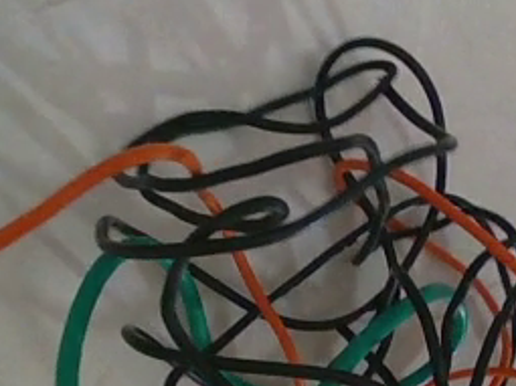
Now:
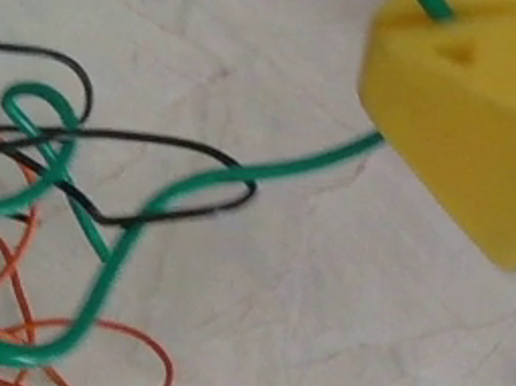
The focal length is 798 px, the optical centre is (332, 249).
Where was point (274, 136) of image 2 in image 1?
out of view
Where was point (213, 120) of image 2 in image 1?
out of view
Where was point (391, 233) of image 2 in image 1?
out of view
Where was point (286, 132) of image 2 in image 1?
out of view
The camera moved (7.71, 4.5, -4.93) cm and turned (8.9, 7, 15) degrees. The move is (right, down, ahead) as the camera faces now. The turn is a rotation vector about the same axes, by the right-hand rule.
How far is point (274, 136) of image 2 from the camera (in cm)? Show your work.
In image 1: out of view, so can't triangulate
Depth ≈ 24.1 cm
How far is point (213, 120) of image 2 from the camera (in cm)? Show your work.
In image 1: out of view, so can't triangulate
Depth ≈ 23.1 cm
